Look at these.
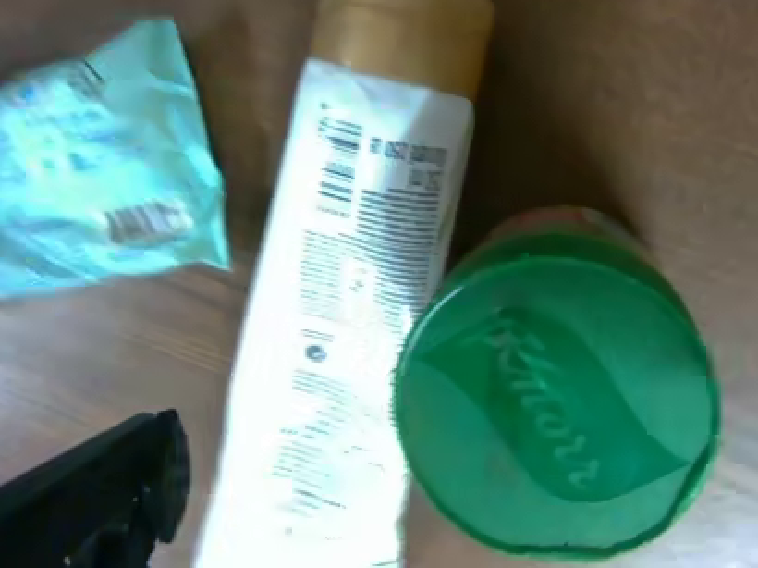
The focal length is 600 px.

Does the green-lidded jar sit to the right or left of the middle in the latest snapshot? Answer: Right.
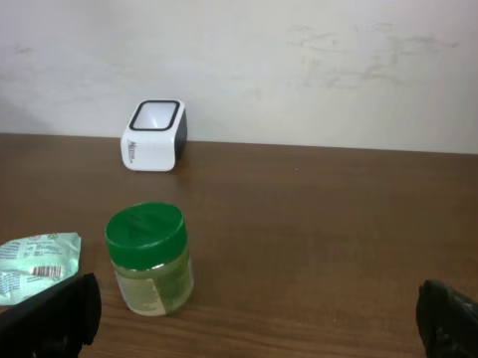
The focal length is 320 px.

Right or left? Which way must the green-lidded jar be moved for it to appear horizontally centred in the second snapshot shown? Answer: Right.
